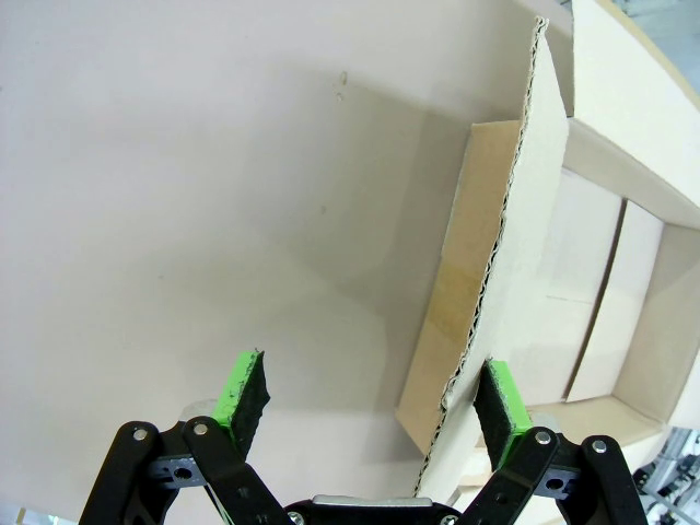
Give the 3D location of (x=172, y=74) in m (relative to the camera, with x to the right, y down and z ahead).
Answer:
(-0.115, -0.124, 0.217)

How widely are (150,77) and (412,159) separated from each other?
0.192m

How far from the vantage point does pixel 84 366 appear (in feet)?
0.786

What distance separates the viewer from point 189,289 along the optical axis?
0.254 m

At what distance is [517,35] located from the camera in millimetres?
283

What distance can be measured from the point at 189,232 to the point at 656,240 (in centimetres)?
52.2

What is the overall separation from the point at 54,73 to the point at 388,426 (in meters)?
0.383

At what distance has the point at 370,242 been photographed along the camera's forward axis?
28.6 centimetres

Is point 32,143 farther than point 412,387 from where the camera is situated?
No

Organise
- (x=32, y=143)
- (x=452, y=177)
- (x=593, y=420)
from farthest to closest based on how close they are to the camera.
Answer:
(x=593, y=420) > (x=452, y=177) > (x=32, y=143)

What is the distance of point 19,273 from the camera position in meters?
0.210

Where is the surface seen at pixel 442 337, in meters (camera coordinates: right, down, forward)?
(0.068, 0.051, 0.287)

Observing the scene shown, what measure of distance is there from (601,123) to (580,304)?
233mm

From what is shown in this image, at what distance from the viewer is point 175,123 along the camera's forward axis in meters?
0.226

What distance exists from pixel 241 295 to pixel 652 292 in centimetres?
48.6

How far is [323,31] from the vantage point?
0.239m

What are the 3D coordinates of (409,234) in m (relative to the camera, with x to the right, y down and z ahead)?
(0.044, -0.025, 0.294)

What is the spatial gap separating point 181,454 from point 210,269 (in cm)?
18.1

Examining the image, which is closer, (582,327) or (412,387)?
(412,387)

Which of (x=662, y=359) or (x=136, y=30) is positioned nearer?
(x=136, y=30)

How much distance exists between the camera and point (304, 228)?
0.269m

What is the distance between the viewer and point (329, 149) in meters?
0.261

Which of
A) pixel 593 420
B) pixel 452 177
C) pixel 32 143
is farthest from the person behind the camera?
pixel 593 420
